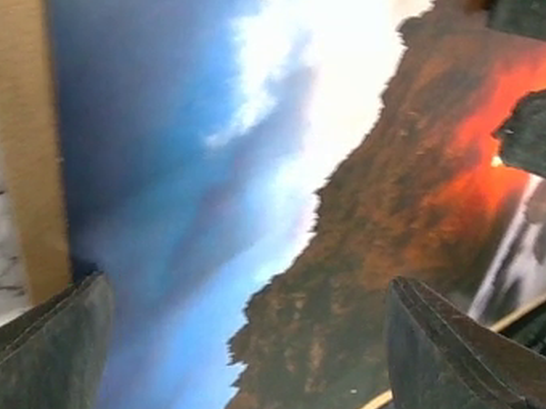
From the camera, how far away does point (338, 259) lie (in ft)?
0.708

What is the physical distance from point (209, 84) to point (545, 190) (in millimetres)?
208

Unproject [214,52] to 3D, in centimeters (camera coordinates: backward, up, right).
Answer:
(-13.5, 3.2, -1.2)

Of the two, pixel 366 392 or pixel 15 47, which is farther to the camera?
pixel 366 392

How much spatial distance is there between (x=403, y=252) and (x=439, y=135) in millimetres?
54

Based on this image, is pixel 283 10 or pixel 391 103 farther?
pixel 391 103

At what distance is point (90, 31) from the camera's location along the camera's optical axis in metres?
0.115

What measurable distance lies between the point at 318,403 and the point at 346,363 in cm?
2.4

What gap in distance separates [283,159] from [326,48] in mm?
32

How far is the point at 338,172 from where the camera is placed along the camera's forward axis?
0.187 meters

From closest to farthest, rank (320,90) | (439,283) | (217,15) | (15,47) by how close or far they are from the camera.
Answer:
1. (15,47)
2. (217,15)
3. (320,90)
4. (439,283)

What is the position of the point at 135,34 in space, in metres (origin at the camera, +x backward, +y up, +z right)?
(-0.121, 0.033, -0.026)

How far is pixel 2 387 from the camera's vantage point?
88 millimetres

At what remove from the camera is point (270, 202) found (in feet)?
0.578

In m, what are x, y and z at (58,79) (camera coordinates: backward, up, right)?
(-0.117, 0.023, -0.040)

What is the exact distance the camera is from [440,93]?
195 mm

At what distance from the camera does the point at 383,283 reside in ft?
0.814

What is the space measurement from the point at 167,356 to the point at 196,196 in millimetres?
59

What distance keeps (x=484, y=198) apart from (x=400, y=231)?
0.049 metres

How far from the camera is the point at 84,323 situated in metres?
0.126

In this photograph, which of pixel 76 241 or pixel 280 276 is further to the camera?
pixel 280 276

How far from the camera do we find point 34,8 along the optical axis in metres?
0.107

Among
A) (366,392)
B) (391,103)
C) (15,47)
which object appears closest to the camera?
(15,47)
